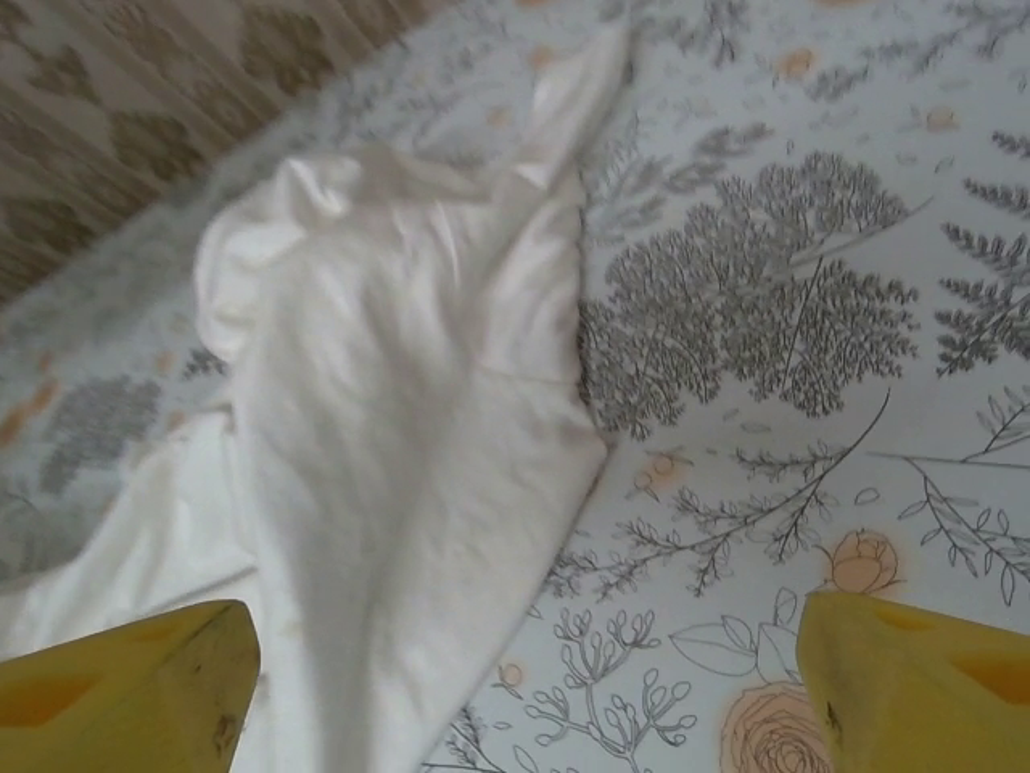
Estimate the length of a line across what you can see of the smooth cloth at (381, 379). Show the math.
Physical size ≈ 18.4 cm
Edge pixels: (195, 274), (584, 495)
Size in the image = sqrt((584 - 195)^2 + (495 - 274)^2) = 447 px
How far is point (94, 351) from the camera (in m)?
0.457
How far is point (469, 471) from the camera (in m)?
0.256
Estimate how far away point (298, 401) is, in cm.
21.5
